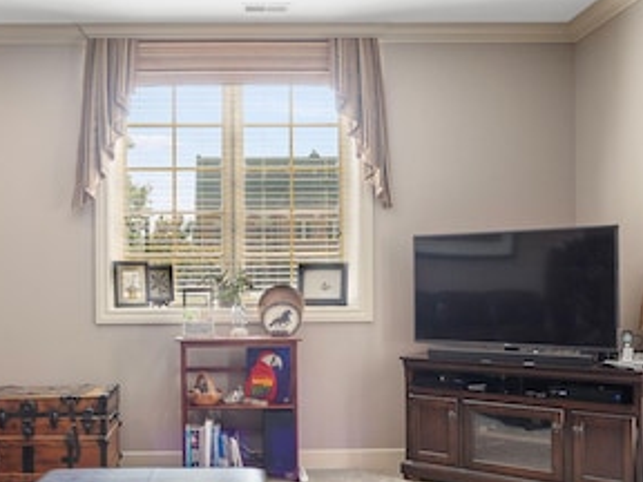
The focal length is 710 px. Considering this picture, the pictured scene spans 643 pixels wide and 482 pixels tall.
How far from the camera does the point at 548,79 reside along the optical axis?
4.78m

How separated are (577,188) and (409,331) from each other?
1.40 metres

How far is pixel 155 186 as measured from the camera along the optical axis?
459cm

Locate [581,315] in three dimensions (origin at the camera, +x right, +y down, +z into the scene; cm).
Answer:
(136, 40, 387)

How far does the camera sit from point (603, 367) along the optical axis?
3.79 m

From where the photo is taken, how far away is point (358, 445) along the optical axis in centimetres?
454

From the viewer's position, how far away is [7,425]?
3761mm

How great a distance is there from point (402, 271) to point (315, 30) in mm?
1622

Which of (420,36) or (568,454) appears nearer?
(568,454)

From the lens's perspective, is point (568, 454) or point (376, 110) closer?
point (568, 454)

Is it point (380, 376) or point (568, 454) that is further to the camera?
point (380, 376)

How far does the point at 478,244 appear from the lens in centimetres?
422

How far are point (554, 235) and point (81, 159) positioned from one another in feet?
9.28

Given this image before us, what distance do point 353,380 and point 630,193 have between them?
195cm

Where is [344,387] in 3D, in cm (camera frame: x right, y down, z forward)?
(14, 95, 456)

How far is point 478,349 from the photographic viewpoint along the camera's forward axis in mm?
4277

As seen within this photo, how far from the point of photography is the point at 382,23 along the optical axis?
4.58m

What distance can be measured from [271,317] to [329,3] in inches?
74.6

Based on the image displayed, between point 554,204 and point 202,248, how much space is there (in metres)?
2.30

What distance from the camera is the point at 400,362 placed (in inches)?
182

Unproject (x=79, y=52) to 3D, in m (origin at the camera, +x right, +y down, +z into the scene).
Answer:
(-1.55, -1.20, 4.45)
